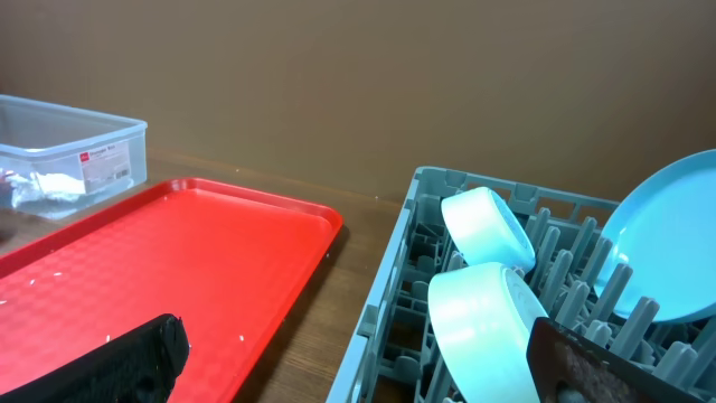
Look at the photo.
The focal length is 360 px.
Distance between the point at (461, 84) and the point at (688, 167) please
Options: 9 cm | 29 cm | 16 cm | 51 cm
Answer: 29 cm
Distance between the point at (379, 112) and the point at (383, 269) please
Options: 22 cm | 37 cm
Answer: 37 cm
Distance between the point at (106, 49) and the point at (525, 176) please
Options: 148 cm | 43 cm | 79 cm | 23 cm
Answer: 79 cm
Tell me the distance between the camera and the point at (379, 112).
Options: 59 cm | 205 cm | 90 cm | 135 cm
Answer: 59 cm
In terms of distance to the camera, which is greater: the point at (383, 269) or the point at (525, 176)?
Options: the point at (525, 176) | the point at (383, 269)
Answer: the point at (525, 176)
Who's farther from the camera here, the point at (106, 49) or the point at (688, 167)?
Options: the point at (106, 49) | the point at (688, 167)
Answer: the point at (106, 49)
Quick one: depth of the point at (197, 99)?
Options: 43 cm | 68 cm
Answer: 68 cm
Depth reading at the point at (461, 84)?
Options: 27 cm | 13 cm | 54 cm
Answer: 54 cm
